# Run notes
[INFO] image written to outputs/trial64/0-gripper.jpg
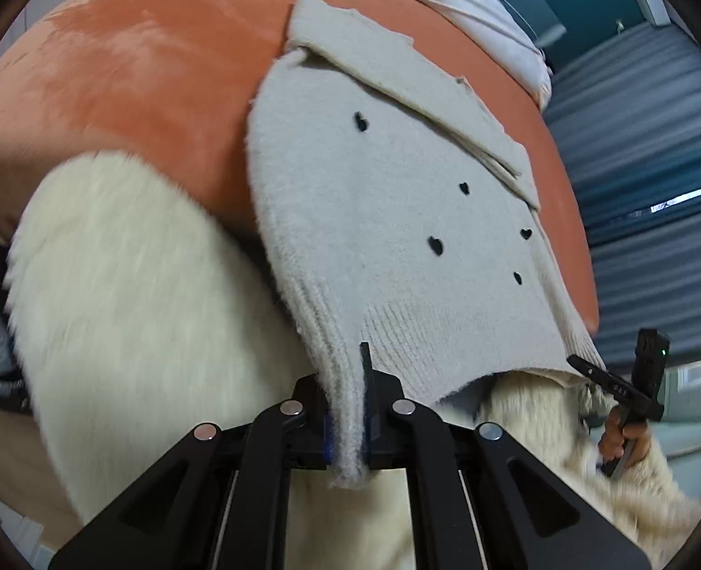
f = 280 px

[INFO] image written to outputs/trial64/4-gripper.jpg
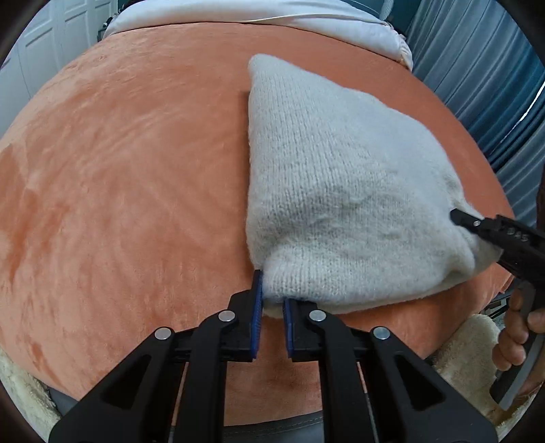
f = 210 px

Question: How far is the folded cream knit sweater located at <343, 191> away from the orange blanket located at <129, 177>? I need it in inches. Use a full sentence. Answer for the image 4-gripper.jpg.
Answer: The real-world distance between the folded cream knit sweater located at <343, 191> and the orange blanket located at <129, 177> is approximately 6.7 inches.

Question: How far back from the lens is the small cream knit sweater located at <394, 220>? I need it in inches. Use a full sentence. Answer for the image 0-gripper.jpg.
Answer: From the look of it, the small cream knit sweater located at <394, 220> is 7.8 inches from the camera.

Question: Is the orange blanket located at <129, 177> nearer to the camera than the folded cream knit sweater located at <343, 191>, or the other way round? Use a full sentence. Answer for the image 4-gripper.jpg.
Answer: Depth-wise, of the folded cream knit sweater located at <343, 191> and the orange blanket located at <129, 177>, the nearer is the folded cream knit sweater.

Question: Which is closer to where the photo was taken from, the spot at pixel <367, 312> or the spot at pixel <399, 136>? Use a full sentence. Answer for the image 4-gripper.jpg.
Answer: Measured from the camera, the closer of the spot at pixel <367, 312> and the spot at pixel <399, 136> is the spot at pixel <367, 312>.

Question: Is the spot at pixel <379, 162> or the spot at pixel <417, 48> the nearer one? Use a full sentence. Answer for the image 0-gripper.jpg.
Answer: Between the spot at pixel <379, 162> and the spot at pixel <417, 48>, the lens is nearest to the spot at pixel <379, 162>.

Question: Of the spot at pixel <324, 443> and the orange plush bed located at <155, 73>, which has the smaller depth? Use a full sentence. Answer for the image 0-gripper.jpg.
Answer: Between the spot at pixel <324, 443> and the orange plush bed located at <155, 73>, the one closer to the camera is the spot at pixel <324, 443>.

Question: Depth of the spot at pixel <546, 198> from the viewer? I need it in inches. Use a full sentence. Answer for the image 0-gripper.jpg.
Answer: From the lens, the spot at pixel <546, 198> is about 23.8 inches away.

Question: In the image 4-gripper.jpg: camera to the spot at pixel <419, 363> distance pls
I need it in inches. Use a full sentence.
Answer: The estimated depth of the spot at pixel <419, 363> from the camera is 1.8 inches.

